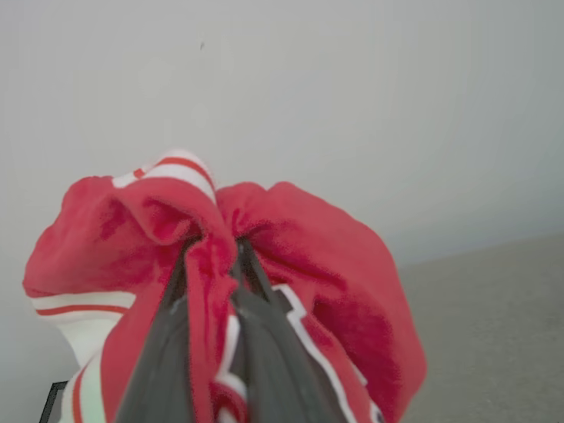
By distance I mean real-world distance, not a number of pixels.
The Euclidean distance from the spot at 33,141 to the spot at 385,219 measures 0.547 metres.
Looking through the camera, the spot at 188,4 is about 0.417 metres away.
Given the spot at 33,141 and the spot at 409,231, the farther one from the lens is the spot at 409,231.
The spot at 385,219 lies at roughly 0.648 metres from the camera.
Behind the spot at 58,92, at a greater camera distance, sits the spot at 294,168, by 0.123 metres.
